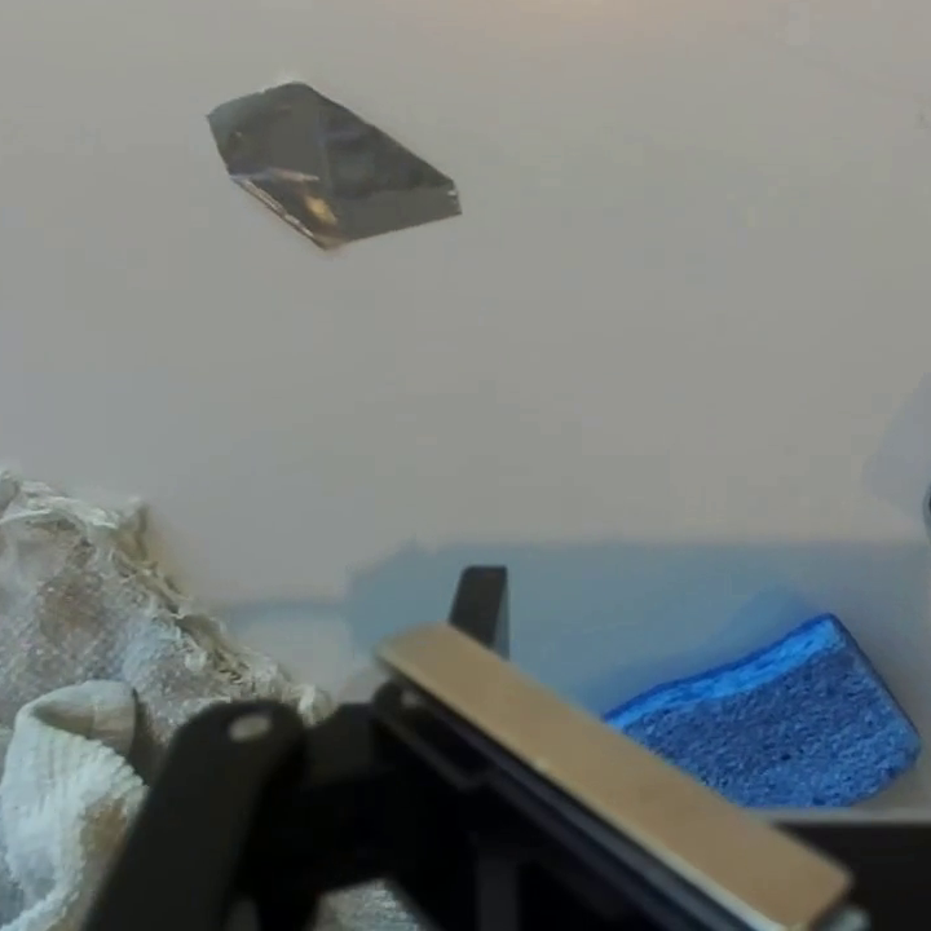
Which border of the image, right or left, is nearer to the blue sponge?
right
If the robot was trying to centre the blue sponge, did its aim overshoot to the left?
yes
